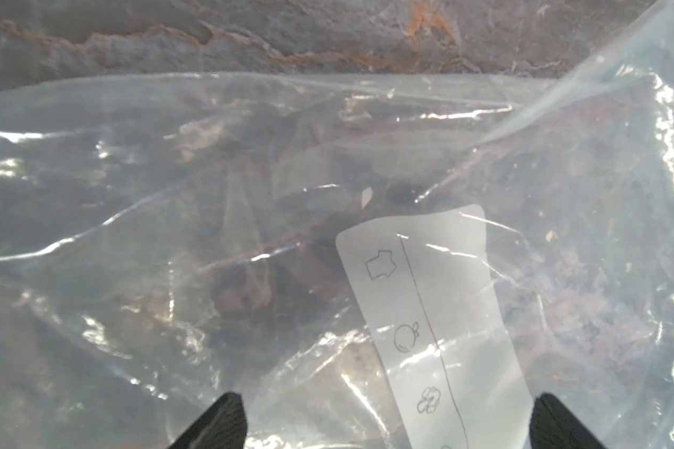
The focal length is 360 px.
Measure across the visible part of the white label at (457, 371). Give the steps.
Physical span: about 5.3 cm
Endpoints: (393, 392), (515, 353)
Span in the image = sqrt((515 - 393)^2 + (392 - 353)^2) = 128 px
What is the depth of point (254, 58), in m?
0.107
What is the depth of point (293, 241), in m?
0.117
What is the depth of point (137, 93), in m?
0.099
